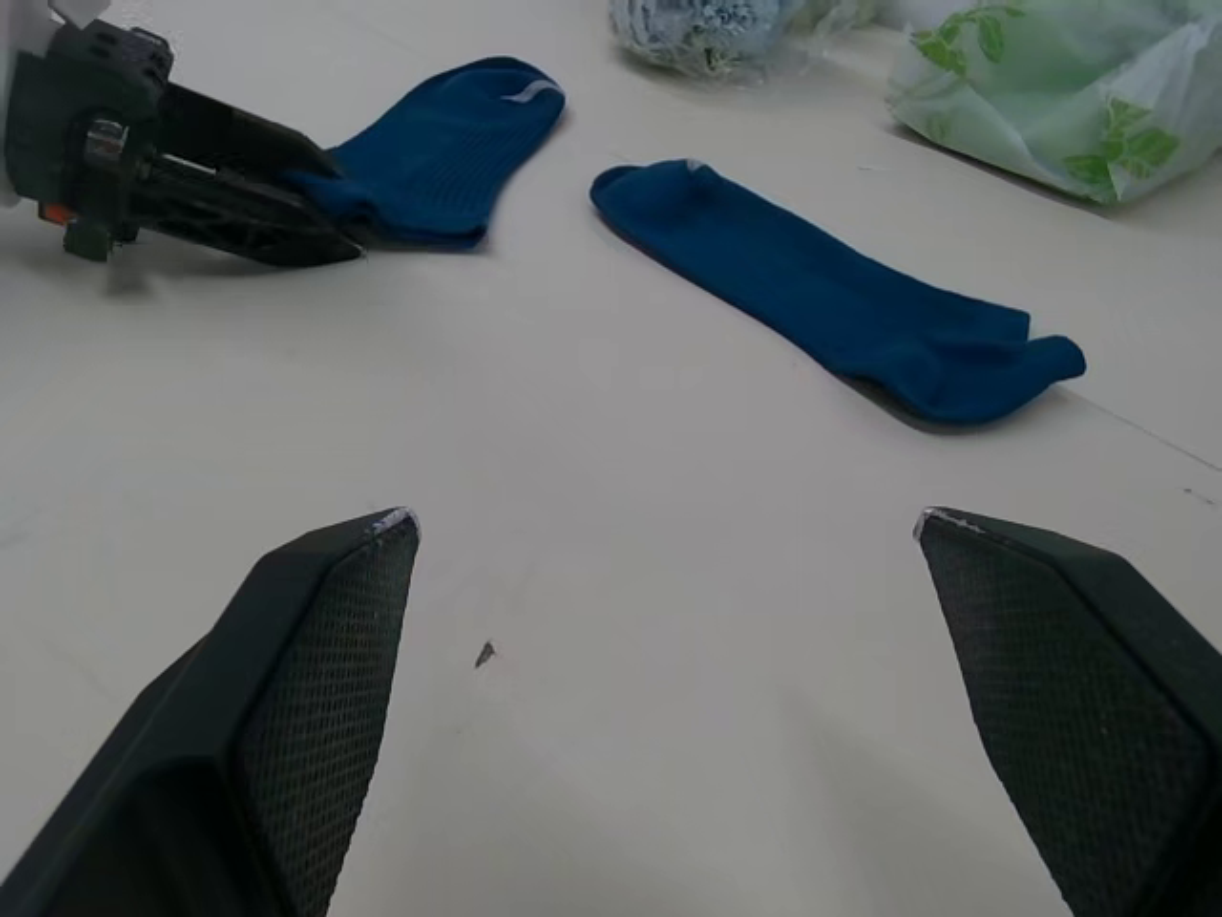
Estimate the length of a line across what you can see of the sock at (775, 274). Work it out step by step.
True size ~ 20.0 cm
Edge pixels: (593, 190), (1036, 395)
Size in pixels = sqrt((1036 - 593)**2 + (395 - 190)**2) = 488 px
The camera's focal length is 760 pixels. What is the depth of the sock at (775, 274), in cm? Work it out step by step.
Distance = focal length * true size / size in pixels = 760 * 20.0 / 488 = 31.1 cm
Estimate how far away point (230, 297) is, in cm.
25.1
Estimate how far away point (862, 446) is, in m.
0.244
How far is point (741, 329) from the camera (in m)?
0.287
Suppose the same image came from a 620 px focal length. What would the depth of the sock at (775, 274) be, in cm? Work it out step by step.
Distance = focal length * true size / size in pixels = 620 * 20.0 / 488 = 25.4 cm
